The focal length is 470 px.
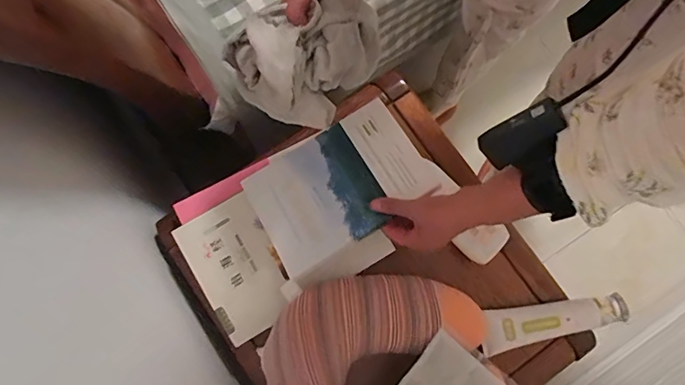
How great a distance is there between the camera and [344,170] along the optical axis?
0.57 metres

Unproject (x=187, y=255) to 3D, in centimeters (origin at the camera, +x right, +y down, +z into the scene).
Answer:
(-19.7, 7.9, 59.1)

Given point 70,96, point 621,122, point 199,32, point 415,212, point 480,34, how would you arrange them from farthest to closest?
1. point 480,34
2. point 199,32
3. point 70,96
4. point 415,212
5. point 621,122

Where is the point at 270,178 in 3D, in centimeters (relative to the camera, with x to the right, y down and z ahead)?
(-9.1, -1.7, 59.1)

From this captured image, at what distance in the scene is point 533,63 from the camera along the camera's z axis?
1117 millimetres

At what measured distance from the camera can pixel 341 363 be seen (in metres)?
0.56

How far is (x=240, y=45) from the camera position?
19.06 inches

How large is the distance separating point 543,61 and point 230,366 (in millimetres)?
959

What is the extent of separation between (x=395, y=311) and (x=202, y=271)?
248mm

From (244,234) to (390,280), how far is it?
198mm

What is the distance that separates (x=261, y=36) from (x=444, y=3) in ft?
1.74

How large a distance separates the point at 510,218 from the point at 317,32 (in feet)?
0.85

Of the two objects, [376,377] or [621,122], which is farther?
[376,377]

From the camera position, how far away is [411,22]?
33.60 inches

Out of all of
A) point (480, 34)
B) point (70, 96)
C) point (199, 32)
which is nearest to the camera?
point (70, 96)

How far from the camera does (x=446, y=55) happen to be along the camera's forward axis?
3.186 feet

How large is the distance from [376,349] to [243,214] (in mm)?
239

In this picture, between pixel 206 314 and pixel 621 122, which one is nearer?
pixel 621 122

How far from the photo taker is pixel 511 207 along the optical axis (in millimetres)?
437

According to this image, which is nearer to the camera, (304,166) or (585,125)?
(585,125)

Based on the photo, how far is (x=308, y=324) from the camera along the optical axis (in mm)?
568

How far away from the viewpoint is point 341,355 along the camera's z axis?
56.3cm

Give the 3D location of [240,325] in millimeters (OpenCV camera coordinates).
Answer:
(-129, 169, 591)
